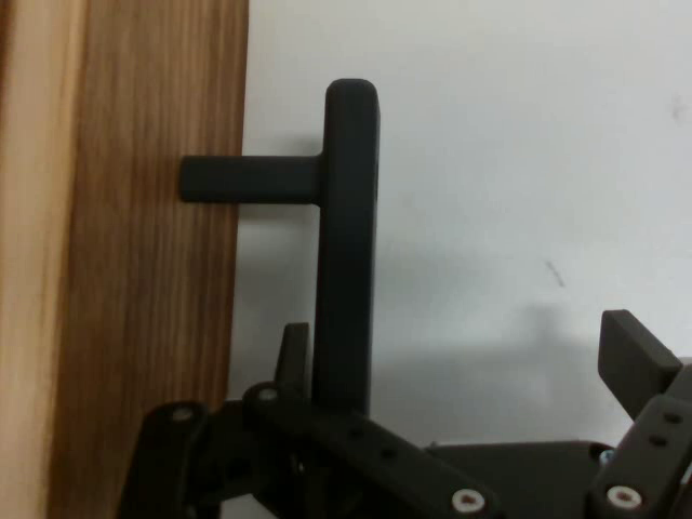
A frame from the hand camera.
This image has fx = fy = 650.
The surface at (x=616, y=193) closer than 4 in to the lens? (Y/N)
N
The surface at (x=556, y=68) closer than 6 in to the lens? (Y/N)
N
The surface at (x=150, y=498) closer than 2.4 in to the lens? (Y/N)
N
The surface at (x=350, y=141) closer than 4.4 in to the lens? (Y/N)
N
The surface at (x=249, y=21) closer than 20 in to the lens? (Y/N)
Y
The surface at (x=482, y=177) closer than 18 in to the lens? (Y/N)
Y
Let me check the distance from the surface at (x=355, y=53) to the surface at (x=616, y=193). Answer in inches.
4.1
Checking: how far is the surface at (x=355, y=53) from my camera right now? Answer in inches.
9.4
